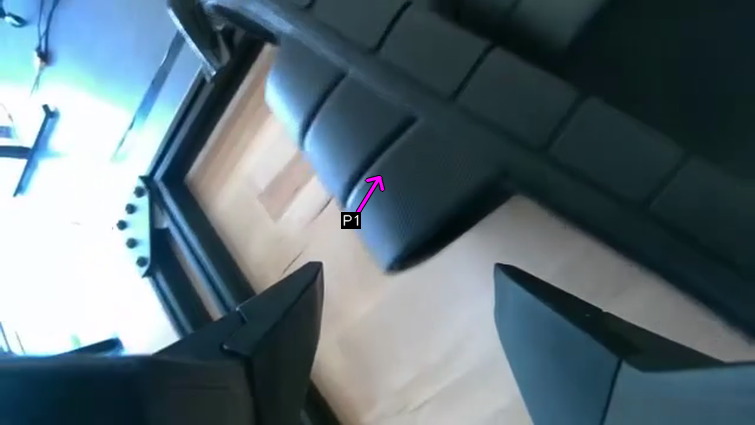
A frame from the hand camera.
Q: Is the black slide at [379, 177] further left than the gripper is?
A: yes
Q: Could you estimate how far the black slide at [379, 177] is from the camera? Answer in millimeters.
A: Around 113 millimetres.
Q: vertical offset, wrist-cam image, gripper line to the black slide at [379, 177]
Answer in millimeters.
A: Jog 27 millimetres up.
